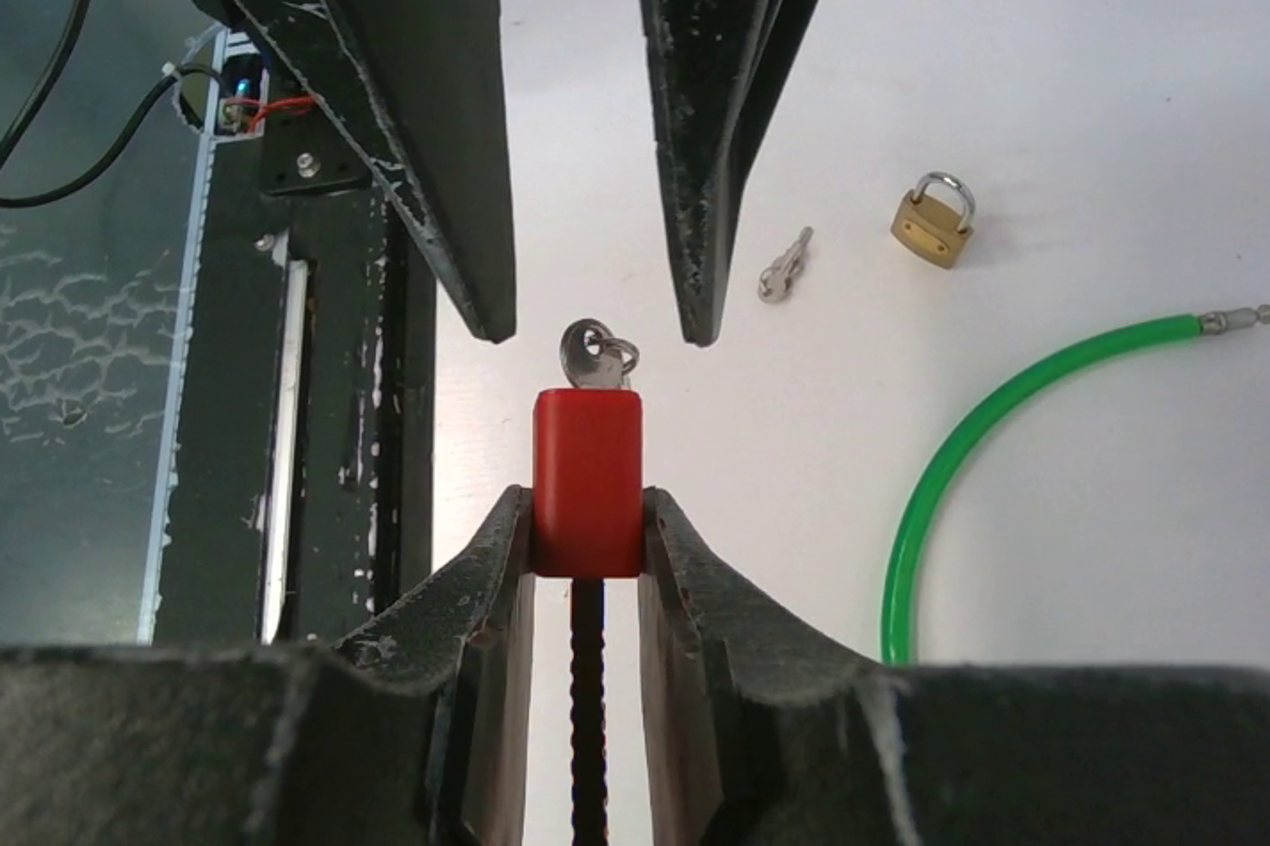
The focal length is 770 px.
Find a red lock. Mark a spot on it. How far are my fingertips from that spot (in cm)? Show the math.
Where the fingertips would meet: pixel (591, 506), depth ≈ 14.9 cm
Red lock: pixel (590, 515), depth ≈ 12.1 cm
Forward = object depth - fingertip depth = 12.1 - 14.9 = -2.8 cm
Right of the fingertips ≈ 0.0 cm
Down from the fingertips ≈ -0.2 cm
Total distance = sqrt(forward^2 + right^2 + down^2) = sqrt((-2.8)^2 + 0.0^2 + (-0.2)^2) = 2.8 cm
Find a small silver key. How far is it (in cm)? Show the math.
Position in the image: (601, 369)
Opposite edges: (561, 353), (638, 353)
Apparent size = 638 - 561 = 77 px
Real size ≈ 1.5 cm
Distance from the camera = focal length * real size / apparent size = 770 * 1.5 / 77 = 15.0 cm
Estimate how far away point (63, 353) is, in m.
0.455
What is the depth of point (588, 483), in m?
0.122
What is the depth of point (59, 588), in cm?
41.0
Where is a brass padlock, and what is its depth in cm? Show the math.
Position in the image: (930, 230)
Opposite edges: (903, 197), (970, 235)
Apparent size = sqrt((970 - 903)^2 + (235 - 197)^2) = 77 px
Real size ≈ 3.6 cm
Distance from the camera = focal length * real size / apparent size = 770 * 3.6 / 77 = 36.0 cm
